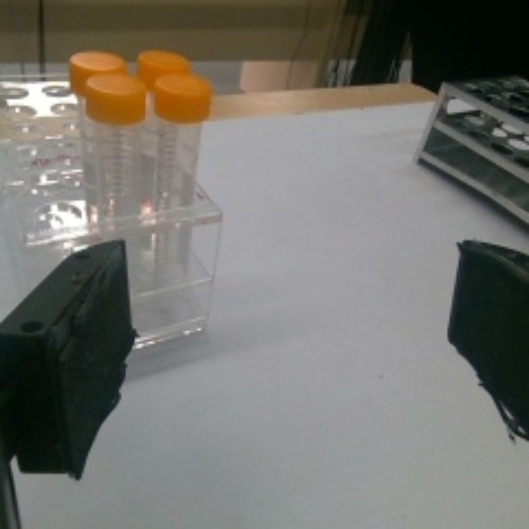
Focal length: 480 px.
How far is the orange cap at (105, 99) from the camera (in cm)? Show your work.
True size ≈ 2.0 cm
Edges: (84, 99), (144, 99)
Apparent size = 144 - 84 = 60 px
Distance from the camera = focal length * true size / apparent size = 480 * 2.0 / 60 = 16.0 cm
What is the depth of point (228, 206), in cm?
33.3
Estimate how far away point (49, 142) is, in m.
0.235
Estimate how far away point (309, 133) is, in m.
0.448
